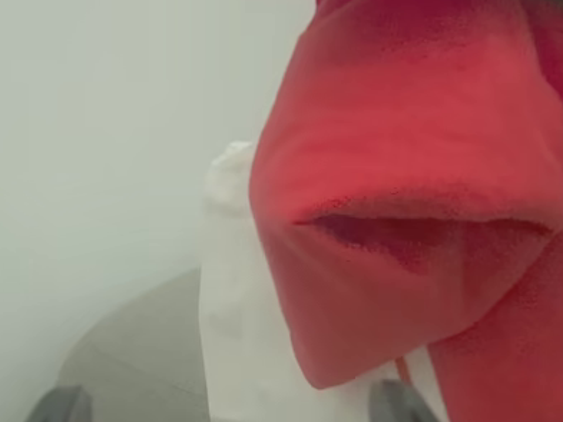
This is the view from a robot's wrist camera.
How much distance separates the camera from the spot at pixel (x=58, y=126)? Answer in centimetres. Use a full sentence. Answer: The estimated depth of the spot at pixel (x=58, y=126) from the camera is 69.2 centimetres.
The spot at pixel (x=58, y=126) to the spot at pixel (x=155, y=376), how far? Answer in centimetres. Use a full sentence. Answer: The distance separating the spot at pixel (x=58, y=126) and the spot at pixel (x=155, y=376) is roughly 29.1 centimetres.
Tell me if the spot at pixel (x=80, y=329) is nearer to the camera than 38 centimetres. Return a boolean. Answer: false
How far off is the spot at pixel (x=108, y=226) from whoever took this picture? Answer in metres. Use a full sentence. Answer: The spot at pixel (x=108, y=226) sits 0.774 metres from the camera.
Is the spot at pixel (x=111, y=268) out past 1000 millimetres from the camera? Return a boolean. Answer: false
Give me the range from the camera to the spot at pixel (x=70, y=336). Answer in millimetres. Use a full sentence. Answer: Looking through the camera, the spot at pixel (x=70, y=336) is about 758 millimetres away.
